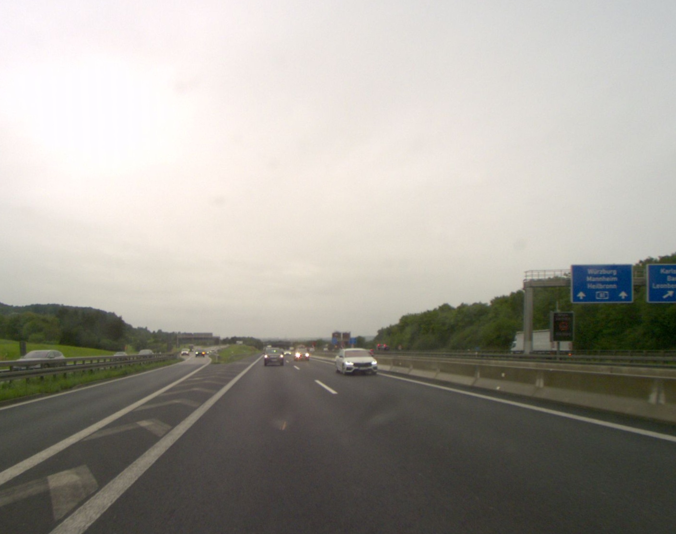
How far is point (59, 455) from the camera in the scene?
6103 millimetres

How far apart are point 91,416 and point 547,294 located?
7856 cm

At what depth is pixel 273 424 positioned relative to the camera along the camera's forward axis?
29.0 feet

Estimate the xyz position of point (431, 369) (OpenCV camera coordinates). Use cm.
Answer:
(398, 457, 1969)

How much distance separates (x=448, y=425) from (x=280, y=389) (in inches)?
341

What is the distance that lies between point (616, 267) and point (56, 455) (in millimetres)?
48609

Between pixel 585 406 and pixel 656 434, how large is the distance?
2174mm

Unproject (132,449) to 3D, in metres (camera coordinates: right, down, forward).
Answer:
(-3.53, 3.07, 6.61)

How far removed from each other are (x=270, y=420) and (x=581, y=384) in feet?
23.7

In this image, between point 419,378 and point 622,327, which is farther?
point 622,327

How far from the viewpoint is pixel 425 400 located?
13010mm

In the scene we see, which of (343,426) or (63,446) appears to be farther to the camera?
(343,426)

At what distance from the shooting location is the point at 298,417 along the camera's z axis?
386 inches

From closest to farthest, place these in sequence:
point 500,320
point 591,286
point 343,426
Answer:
point 343,426
point 591,286
point 500,320

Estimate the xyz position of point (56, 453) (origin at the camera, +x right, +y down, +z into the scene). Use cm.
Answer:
(-467, 303, 617)

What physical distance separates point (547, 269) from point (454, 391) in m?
32.5

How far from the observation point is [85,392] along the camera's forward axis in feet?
52.6

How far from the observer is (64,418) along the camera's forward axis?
385 inches

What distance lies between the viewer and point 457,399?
13284mm

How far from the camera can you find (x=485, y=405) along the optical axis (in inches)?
460

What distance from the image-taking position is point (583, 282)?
4419 centimetres

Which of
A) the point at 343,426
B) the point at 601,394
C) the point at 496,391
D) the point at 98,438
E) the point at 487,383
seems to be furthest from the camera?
the point at 487,383

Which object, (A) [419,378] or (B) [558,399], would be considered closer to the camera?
(B) [558,399]
